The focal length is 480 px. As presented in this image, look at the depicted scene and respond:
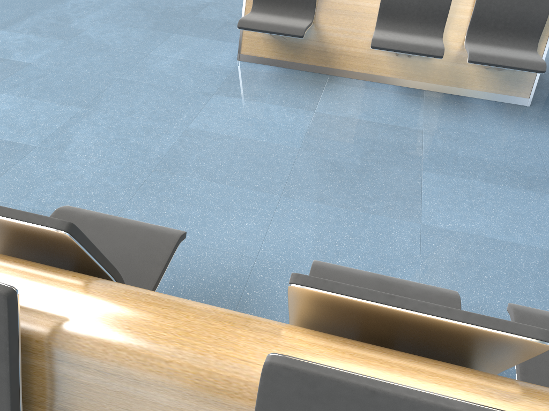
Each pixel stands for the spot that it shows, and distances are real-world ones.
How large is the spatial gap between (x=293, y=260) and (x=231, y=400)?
51.6 inches

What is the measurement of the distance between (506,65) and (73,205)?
2806 millimetres

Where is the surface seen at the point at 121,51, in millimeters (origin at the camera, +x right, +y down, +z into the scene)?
(-1252, -1265, 3902)

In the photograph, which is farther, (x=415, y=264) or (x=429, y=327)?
(x=415, y=264)

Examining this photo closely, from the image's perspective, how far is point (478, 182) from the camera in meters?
2.75

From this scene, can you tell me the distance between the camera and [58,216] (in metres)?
1.73

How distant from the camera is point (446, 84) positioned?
361 cm

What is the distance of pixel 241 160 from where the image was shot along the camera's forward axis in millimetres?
2786

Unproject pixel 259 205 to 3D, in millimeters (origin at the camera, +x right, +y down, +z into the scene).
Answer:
(-80, 1, 2478)

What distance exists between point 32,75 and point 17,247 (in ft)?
9.08

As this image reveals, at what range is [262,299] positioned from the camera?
6.58ft

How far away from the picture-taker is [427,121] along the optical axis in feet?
10.7

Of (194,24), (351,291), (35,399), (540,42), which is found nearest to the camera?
(351,291)

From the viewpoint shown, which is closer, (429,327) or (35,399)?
(429,327)

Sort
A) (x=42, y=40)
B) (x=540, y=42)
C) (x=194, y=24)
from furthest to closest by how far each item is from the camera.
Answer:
(x=194, y=24) > (x=42, y=40) > (x=540, y=42)

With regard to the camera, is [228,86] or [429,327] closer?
[429,327]

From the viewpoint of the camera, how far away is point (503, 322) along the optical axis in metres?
0.86

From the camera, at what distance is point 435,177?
2.76m

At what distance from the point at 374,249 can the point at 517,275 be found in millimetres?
657

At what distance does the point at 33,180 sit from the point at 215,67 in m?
1.76

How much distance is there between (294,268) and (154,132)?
4.54 feet

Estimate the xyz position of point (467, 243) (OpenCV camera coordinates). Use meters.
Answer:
(0.95, 0.19, 2.34)

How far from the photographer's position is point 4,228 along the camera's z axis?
1073mm
